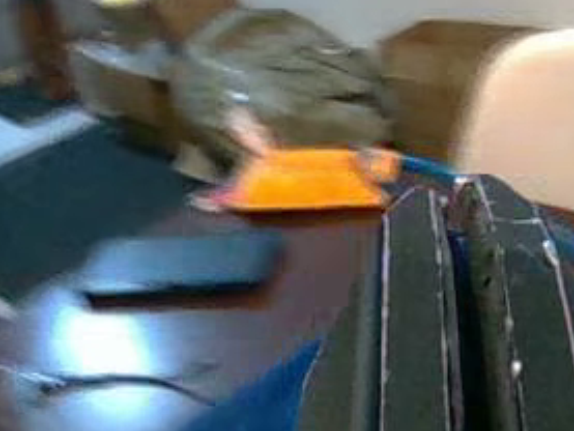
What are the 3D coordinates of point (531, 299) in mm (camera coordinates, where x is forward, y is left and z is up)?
(78, -23, -8)

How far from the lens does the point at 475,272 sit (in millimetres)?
88

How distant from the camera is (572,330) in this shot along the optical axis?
0.08m

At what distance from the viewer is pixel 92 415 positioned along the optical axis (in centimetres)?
58.6

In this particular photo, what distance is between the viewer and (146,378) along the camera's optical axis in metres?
0.61

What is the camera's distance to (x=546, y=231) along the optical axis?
88mm

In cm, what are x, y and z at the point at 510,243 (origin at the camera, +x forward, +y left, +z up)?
(8.6, -2.3, -0.3)

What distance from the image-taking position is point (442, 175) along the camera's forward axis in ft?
2.42

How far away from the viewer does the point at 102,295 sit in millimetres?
720

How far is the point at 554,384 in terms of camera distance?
0.234ft

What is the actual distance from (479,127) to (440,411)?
806 mm

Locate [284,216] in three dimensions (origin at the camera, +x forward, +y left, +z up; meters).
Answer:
(0.765, 0.001, 0.001)

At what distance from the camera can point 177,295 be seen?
695mm
